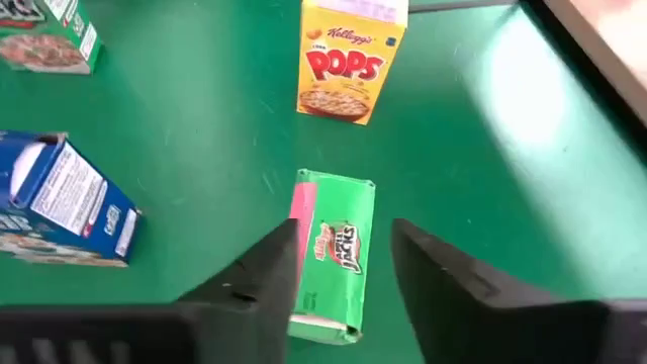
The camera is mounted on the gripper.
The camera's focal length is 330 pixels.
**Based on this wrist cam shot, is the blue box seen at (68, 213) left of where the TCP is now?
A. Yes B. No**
A

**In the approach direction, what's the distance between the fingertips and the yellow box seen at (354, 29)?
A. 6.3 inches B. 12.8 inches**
A

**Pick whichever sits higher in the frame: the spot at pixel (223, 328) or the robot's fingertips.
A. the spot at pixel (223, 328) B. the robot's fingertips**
B

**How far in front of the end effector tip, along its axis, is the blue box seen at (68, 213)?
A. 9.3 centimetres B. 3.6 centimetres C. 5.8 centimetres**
C

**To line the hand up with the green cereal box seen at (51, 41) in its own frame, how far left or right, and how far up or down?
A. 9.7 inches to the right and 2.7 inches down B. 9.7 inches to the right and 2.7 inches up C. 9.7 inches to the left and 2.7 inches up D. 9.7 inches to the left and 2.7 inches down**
C

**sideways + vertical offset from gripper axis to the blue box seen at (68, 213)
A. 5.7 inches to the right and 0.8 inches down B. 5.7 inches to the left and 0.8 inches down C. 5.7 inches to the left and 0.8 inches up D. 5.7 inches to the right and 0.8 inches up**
B

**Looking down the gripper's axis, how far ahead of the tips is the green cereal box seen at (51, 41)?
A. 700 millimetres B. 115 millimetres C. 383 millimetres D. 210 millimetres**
D

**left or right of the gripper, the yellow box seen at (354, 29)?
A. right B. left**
A

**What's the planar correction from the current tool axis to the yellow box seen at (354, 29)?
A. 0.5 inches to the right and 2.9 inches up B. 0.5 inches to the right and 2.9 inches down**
A

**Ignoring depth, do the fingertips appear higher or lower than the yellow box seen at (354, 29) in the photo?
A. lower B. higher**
A

